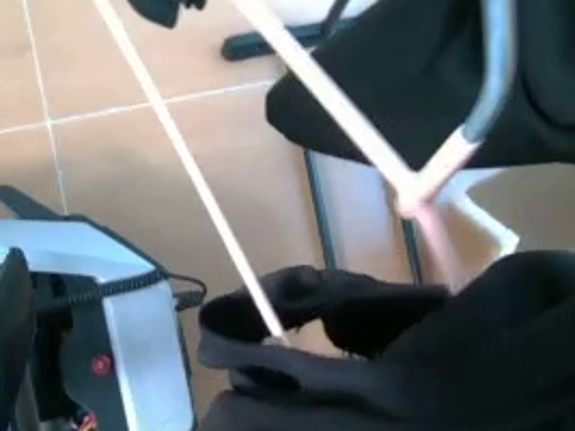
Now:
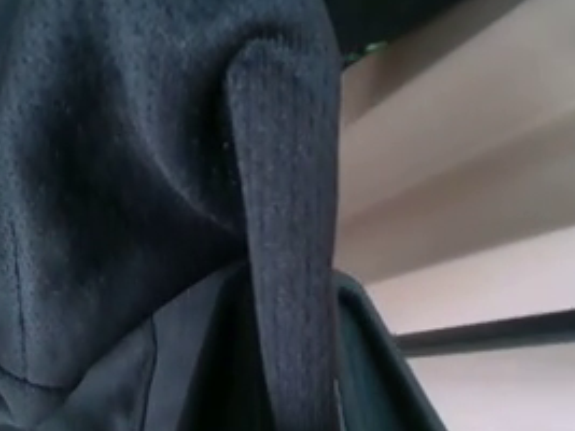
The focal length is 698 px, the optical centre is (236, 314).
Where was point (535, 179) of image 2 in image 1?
out of view
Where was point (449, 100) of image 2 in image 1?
out of view
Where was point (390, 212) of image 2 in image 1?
out of view
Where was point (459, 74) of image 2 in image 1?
out of view
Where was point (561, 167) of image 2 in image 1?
out of view
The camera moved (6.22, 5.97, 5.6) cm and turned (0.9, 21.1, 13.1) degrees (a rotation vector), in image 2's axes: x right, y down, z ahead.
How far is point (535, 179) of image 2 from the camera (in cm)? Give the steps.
In image 1: out of view, so can't triangulate
Depth by eye ≈ 68.0 cm
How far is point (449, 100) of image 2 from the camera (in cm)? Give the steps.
In image 1: out of view, so can't triangulate
Depth by eye ≈ 70.1 cm
